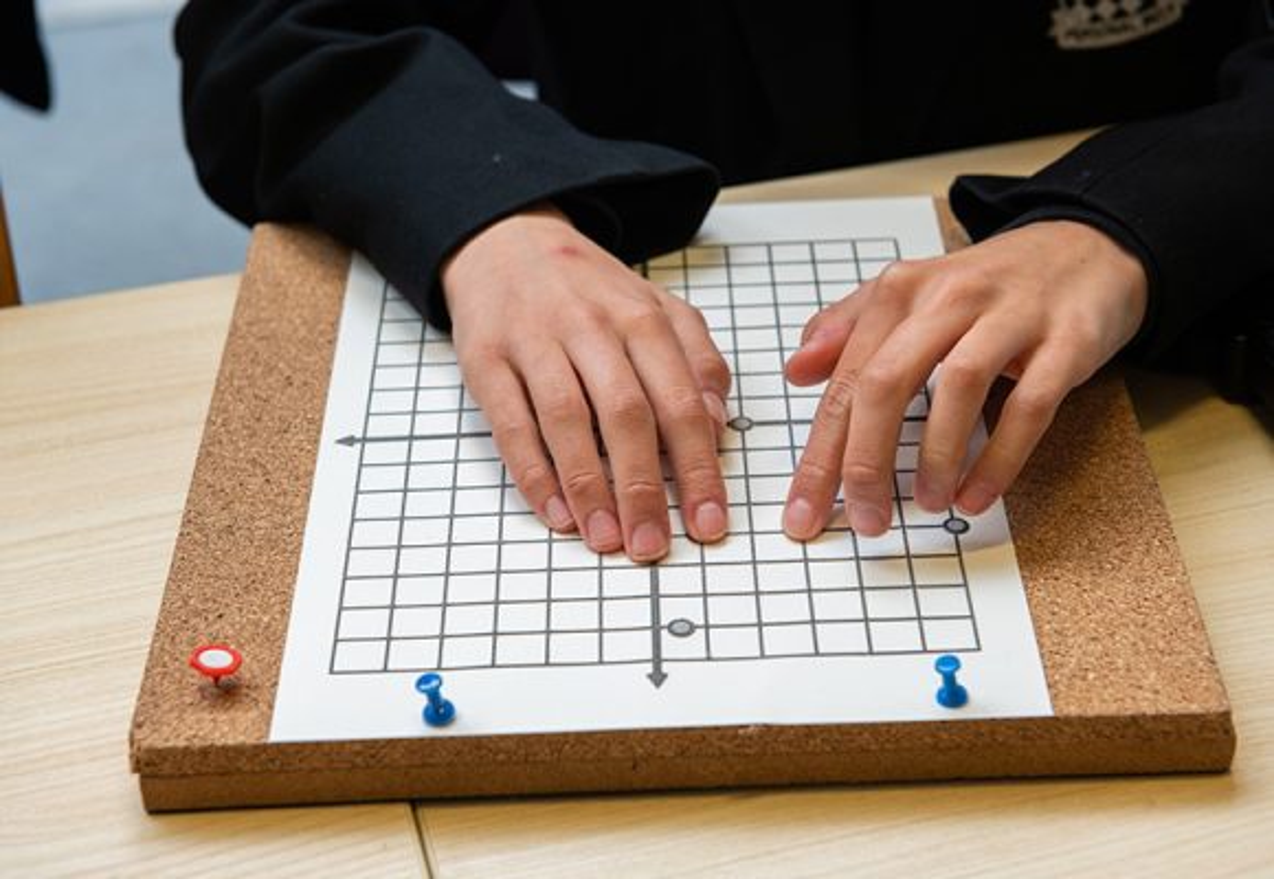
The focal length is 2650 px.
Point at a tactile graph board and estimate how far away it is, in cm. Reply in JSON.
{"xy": [660, 609], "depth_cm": 78.9}
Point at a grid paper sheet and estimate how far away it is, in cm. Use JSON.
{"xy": [607, 614], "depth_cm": 78.8}
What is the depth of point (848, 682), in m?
0.763
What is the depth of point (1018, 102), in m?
1.124
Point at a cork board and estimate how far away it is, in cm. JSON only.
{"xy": [253, 570], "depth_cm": 81.2}
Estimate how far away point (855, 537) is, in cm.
81.3
